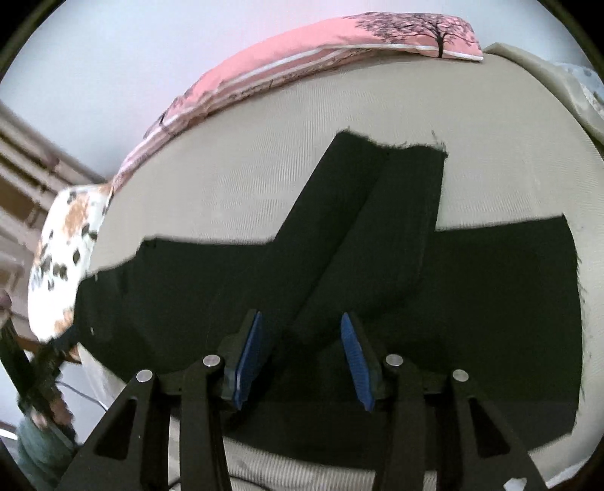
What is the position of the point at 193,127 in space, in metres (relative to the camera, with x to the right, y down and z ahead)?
(-0.238, -0.290, 0.421)

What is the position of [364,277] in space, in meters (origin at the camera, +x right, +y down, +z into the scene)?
(0.046, 0.014, 0.161)

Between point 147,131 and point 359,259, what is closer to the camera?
point 359,259

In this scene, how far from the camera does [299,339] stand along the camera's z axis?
6.48 inches

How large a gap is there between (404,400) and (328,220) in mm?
148

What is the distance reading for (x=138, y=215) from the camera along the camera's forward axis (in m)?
0.398

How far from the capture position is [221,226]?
26.0 centimetres

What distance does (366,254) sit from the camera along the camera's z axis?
16.7 centimetres

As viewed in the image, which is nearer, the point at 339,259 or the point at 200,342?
the point at 339,259

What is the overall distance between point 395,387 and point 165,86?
787 mm

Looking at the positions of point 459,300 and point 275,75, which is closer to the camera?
point 459,300

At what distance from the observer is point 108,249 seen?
1.457ft

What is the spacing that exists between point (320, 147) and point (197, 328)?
23.4cm

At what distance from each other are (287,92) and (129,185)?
511 millimetres

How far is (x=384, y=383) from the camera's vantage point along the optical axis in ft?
0.226

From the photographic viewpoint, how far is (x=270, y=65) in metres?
0.277

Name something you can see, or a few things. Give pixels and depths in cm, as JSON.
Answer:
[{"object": "pant leg", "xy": [377, 210], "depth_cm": 17.8}]

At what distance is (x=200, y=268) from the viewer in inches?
9.69
